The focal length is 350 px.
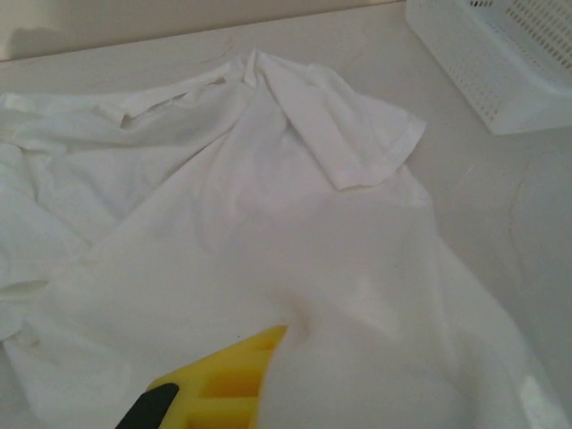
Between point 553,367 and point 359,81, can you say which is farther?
point 359,81

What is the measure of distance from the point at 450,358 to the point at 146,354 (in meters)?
0.243

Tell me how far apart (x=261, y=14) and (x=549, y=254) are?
19.08 inches

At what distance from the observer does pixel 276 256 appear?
0.323 metres

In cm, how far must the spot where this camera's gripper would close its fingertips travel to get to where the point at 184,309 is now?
21.7

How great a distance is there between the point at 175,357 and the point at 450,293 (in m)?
0.247

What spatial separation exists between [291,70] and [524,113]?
10.93 inches

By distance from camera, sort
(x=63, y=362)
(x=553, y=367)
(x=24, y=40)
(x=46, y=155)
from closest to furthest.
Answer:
(x=63, y=362) → (x=553, y=367) → (x=46, y=155) → (x=24, y=40)

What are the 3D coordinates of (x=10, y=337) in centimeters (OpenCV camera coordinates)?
(-20.8, 9.3, 26.2)

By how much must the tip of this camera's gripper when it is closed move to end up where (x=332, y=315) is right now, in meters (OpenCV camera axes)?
(0.037, 0.052, 0.205)

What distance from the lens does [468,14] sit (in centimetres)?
40.8

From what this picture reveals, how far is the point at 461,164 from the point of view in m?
0.417

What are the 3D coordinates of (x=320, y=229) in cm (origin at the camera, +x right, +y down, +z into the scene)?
(3.3, 1.5, 34.5)

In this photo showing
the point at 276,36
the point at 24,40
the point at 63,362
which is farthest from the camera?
the point at 276,36

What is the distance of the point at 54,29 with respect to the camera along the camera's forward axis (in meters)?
0.413

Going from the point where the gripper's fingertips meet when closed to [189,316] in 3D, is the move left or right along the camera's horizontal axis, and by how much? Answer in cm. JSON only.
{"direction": "left", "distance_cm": 8.1}

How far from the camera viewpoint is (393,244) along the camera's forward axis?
13.64 inches

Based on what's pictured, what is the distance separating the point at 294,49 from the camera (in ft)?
1.628

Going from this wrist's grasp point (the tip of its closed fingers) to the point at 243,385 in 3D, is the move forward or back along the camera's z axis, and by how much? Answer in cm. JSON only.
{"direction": "back", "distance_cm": 1.9}

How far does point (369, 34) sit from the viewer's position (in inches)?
21.42

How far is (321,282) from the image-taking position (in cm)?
31.5

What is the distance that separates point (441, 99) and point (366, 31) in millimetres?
169

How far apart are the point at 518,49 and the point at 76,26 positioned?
0.653 metres

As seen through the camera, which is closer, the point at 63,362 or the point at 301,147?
the point at 63,362

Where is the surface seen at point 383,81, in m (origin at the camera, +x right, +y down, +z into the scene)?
(0.135, -0.183, 0.484)

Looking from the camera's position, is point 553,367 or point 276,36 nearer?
point 553,367

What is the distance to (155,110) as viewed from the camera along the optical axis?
0.403m
